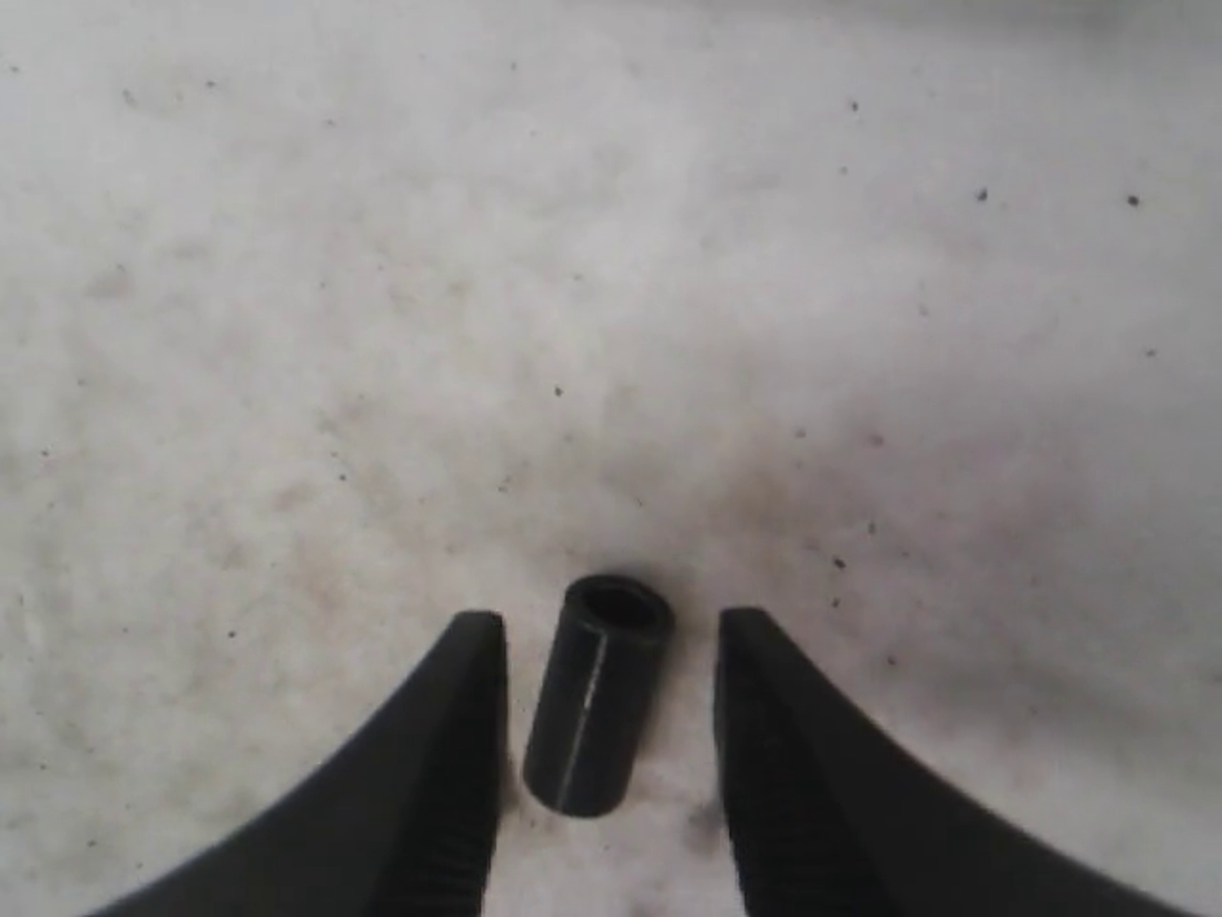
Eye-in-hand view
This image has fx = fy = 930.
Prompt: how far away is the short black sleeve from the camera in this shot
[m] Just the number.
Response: 0.145

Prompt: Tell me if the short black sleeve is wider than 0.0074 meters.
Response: yes

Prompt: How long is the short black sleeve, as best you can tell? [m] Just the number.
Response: 0.039

